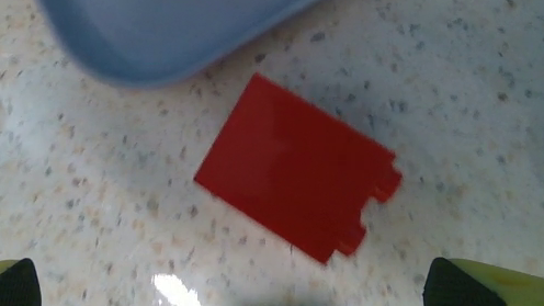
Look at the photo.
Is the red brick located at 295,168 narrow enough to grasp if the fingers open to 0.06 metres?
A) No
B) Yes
B
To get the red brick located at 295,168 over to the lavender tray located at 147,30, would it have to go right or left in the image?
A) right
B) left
B
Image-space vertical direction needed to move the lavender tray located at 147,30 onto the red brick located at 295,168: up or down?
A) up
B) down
B
